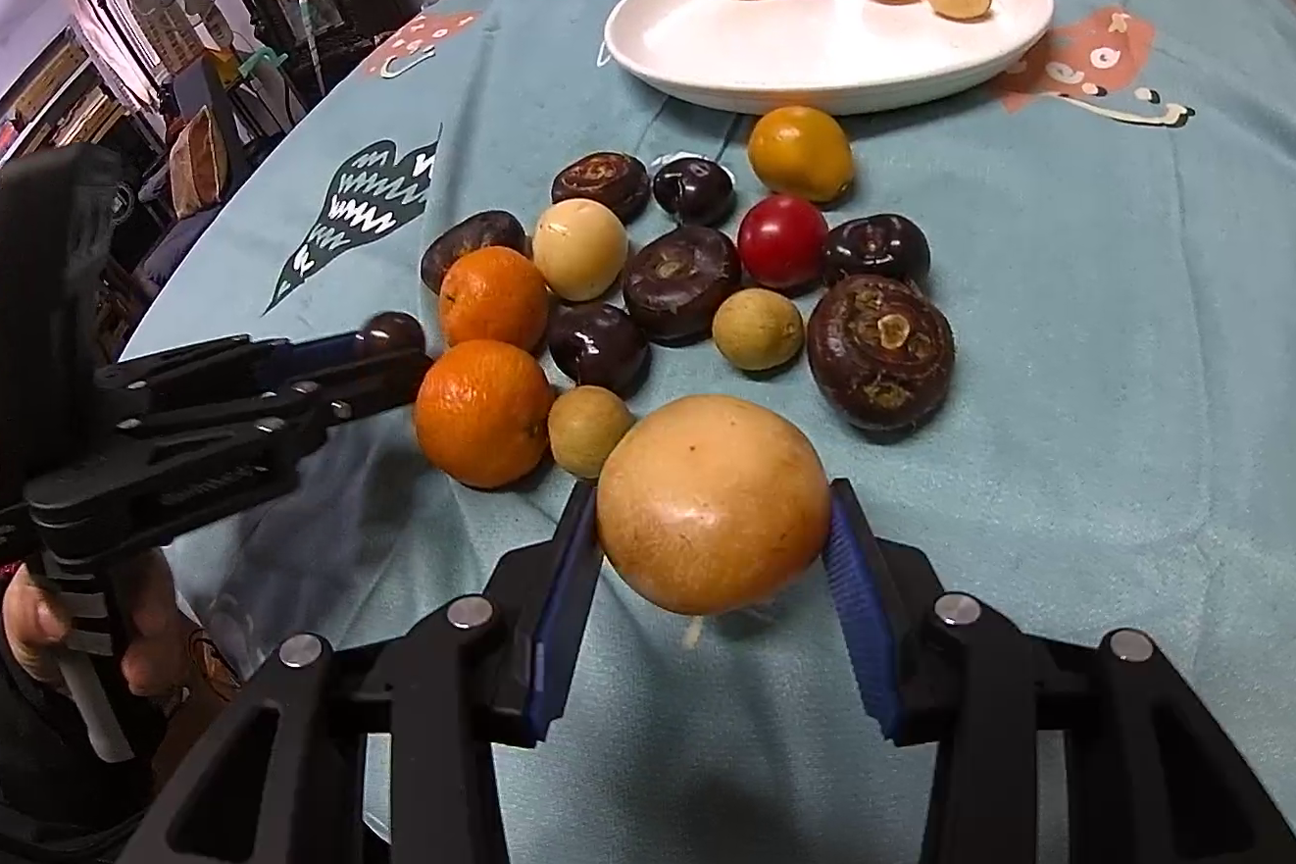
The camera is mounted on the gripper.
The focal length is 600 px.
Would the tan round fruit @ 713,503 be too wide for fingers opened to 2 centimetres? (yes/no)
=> yes
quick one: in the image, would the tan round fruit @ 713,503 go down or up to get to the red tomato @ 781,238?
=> up
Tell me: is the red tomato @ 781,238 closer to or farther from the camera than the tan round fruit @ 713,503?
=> farther
